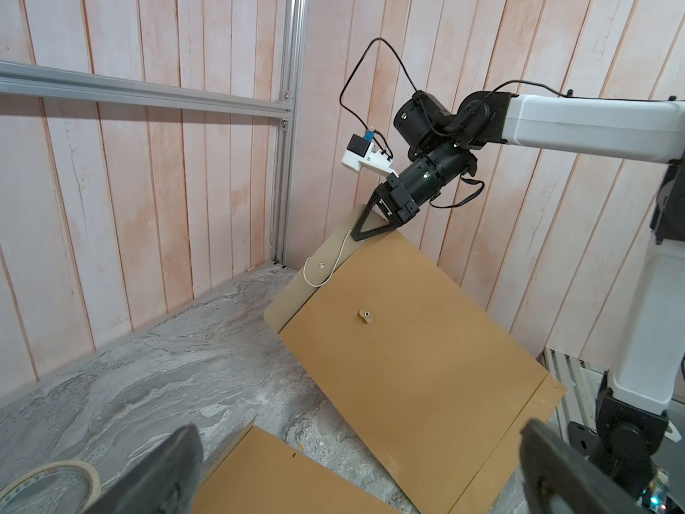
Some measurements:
what is distance of the clasp button at (x=364, y=315) to the camera
Report lengths in meters. Format: JSON
=> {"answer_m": 0.477}
How far does the spot at pixel (x=340, y=194) lie from the point of view of this shot in meters? Format: JSON
=> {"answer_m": 0.835}
In terms of depth, which comes first from the camera: the spot at pixel (x=629, y=342) or the spot at pixel (x=214, y=111)? Format: JSON
=> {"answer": "spot at pixel (x=629, y=342)"}
Quick sanity check: the spot at pixel (x=230, y=459) more than 0.81 m out from the camera? Format: JSON
=> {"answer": false}
Say the depth of the spot at pixel (x=28, y=313). Report lengths in meters. Format: JSON
=> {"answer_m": 0.476}
What distance separates the spot at pixel (x=643, y=138) from the camera in meters? Format: JSON
=> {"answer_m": 0.341}
